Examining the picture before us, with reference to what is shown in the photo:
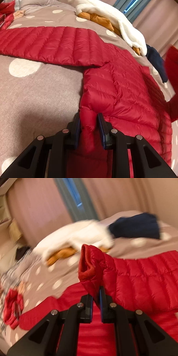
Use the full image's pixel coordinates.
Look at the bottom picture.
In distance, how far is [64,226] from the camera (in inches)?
44.58

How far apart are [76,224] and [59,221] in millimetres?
730

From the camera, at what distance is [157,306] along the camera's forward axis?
0.100 m

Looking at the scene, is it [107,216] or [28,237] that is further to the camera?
[28,237]

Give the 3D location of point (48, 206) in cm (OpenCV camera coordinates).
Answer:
(-64.4, -90.4, 92.3)

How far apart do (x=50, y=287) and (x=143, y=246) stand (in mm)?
600

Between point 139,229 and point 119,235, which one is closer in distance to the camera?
point 139,229

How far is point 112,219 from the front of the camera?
2.617 feet

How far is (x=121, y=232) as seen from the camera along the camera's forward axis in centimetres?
43.3

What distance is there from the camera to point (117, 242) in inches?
17.34

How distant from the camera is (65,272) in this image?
1.671 feet

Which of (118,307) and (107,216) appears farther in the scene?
(107,216)

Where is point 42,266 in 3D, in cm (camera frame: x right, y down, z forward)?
(-40.7, -0.1, 65.2)

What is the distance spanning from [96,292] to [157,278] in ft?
0.487

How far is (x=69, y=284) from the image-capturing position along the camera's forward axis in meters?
0.438

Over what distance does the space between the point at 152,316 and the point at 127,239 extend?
42.6 centimetres

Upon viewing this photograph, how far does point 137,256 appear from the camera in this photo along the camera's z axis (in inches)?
14.73

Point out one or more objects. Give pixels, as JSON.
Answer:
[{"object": "window strip", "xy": [72, 194]}]
